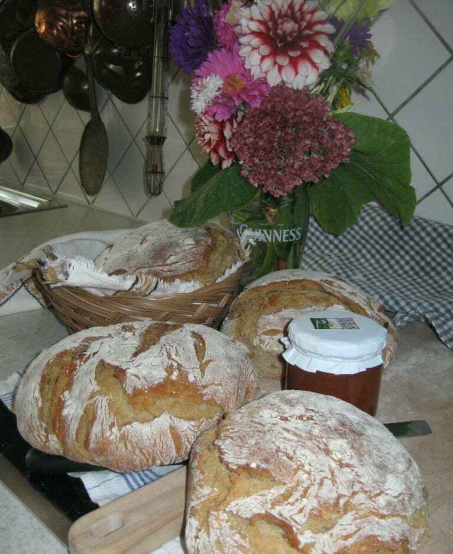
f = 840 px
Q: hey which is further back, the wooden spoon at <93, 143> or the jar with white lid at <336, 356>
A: wooden spoon
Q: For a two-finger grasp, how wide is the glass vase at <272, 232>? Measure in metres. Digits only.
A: 0.095
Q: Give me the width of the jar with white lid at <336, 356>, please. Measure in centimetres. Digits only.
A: 8.5
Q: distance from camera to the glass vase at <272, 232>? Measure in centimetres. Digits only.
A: 99.6
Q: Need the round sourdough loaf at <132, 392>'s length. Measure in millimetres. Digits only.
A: 222
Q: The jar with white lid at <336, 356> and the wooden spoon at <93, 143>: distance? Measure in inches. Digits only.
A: 39.1
